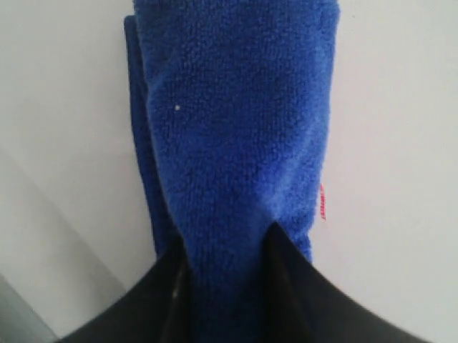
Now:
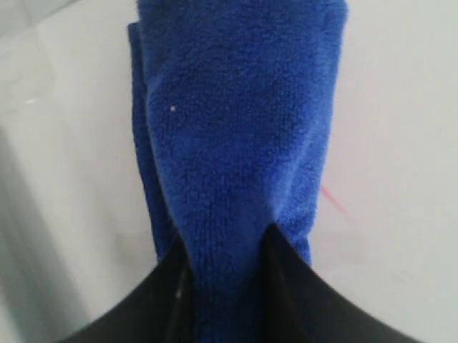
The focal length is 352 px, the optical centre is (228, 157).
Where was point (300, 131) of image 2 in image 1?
moved
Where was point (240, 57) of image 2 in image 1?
moved
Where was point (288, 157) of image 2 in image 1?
moved
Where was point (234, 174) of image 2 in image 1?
moved
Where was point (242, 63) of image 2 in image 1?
moved
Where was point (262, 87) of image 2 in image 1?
moved
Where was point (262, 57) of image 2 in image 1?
moved
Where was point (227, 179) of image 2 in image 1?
moved
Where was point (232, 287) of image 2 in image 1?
on the gripper
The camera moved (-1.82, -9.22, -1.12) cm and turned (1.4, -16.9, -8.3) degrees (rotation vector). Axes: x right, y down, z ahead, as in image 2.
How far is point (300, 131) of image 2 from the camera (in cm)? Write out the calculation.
In image 1: it moved, so can't triangulate
Depth ≈ 10.1 cm
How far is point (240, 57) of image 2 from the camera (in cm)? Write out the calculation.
In image 1: it moved, so can't triangulate
Depth ≈ 9.9 cm
